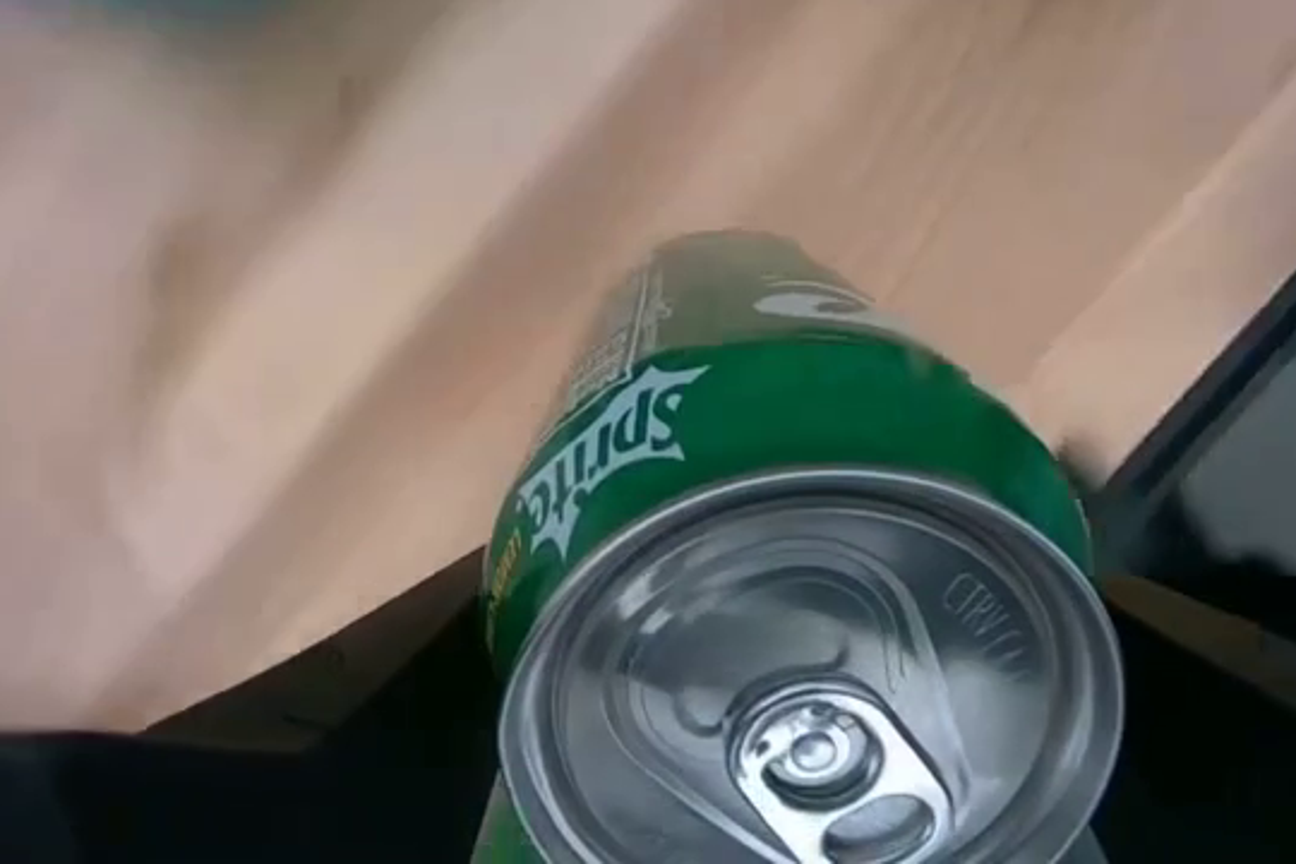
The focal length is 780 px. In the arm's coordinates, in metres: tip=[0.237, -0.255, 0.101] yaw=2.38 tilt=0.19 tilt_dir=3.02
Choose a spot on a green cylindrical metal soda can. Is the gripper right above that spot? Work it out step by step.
Green cylindrical metal soda can: at (793, 598)
Going straight down, the gripper lands at: (762, 575)
Offset right in the picture ≈ -0.007 m (measured in the arm's xy plane; from this camera angle, the point appears right of the landing spot)
Offset up in the picture ≈ 0.015 m (measured in the arm's xy plane; from this camera angle, the point appears below the landing spot)
Picture right, in the arm's axes = (cos(yaw), sin(yaw)) = (cos(2.38), sin(2.38)) = (-0.724, 0.690)
Picture up, in the arm's axes = (-sin(yaw), cos(yaw)) = (-0.690, -0.724)
Move = offset right × picture right + offset up × picture up = -0.007 × (-0.724, 0.690) + 0.015 × (-0.690, -0.724) = (-0.005, -0.016) m
Target = tip + move = (0.237, -0.255) + (-0.005, -0.016) = (0.232, -0.271) m
Length of the move = √((-0.005)² + (-0.016)²) = 0.017 m
Lined up (within 0.02 m)? 0.017 < 0.02, so yes
